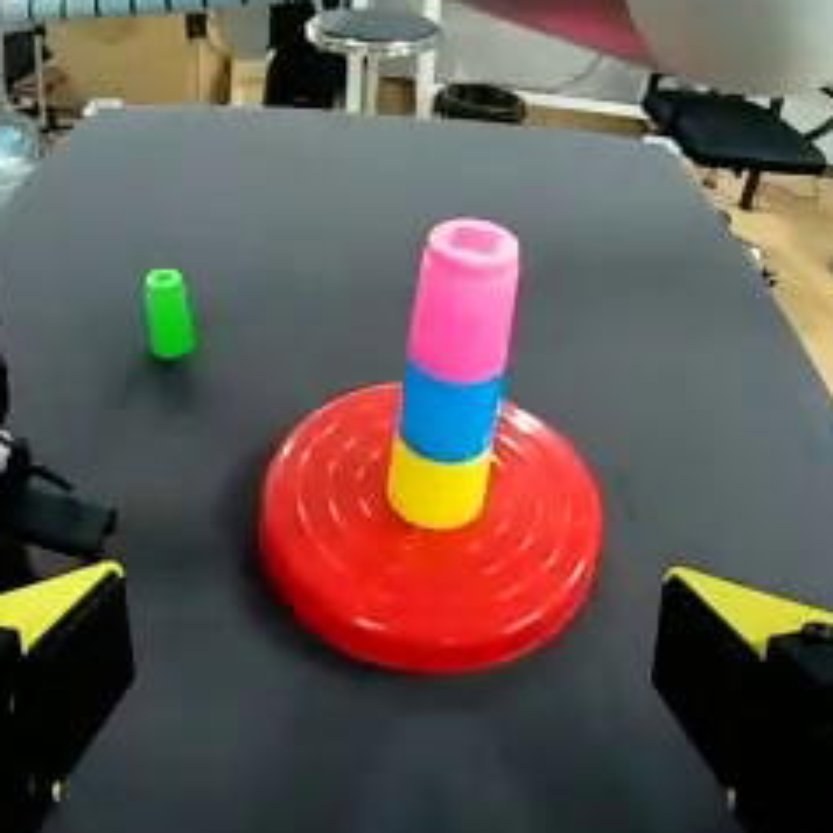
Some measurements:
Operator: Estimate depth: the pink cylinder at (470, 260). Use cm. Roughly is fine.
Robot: I'd say 28 centimetres.
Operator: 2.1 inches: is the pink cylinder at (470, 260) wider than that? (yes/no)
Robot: no
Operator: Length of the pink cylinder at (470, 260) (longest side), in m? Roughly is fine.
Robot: It comes to about 0.06 metres.
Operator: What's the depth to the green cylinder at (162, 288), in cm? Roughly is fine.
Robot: I'd estimate 44 centimetres.
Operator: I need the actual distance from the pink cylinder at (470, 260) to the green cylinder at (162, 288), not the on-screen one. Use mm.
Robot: It's about 247 millimetres.
